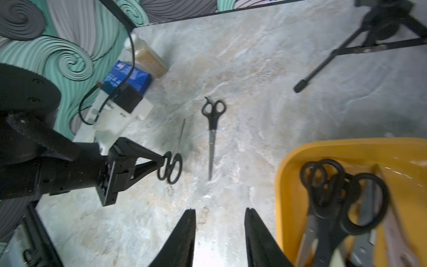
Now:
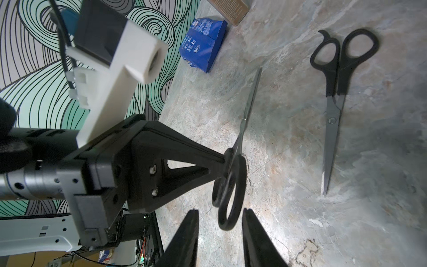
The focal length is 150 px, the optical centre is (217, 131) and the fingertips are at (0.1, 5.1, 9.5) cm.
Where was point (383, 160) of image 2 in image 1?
[228, 158]
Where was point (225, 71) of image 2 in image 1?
[150, 109]
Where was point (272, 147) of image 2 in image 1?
[185, 161]
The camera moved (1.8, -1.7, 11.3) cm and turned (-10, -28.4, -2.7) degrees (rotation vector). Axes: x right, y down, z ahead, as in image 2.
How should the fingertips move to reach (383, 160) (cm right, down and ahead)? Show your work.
In image 1: (228, 158)
Lens distortion: small
With the camera's turn undone = (228, 158) rotated by (10, 28.4, 2.7) degrees = (311, 136)
Parallax in x = 311 − 383 = -72 px
Pixels from centre = 311 − 217 = 94 px
Depth = (focal length × move right − pixels from centre × move ahead) / parallax = (150 × 1.8 − 94 × 11.3) / (-72) = (270 − 1062.2) / (-72) = -792.2 / (-72) = 11.0 cm
Right of the camera = (x − centre x) × depth / focal length = (383 − 217) × 11.0 / 150 = 12.2 cm
Down from the camera = (y − centre y) × depth / focal length = (160 − 131) × 11.0 / 150 = 2.1 cm
From the fingertips = (right, down, depth) − fingertips = (12.2, 2.1, 11.0) − (0.1, 5.1, 9.5) = (12.1, -3.0, 1.5) cm
Between the fingers? no
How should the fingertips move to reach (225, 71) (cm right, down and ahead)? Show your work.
In image 1: (150, 109)
Lens distortion: small, but non-square pixels can throw off triangulation
Depth ≈ 29.6 cm
Right of the camera ≈ 1.7 cm
Down from the camera ≈ -11.1 cm
From the fingertips = (right, down, depth) − fingertips = (1.7, -11.1, 29.6) − (0.1, 5.1, 9.5) = (1.6, -16.2, 20.1) cm
Between the fingers? no
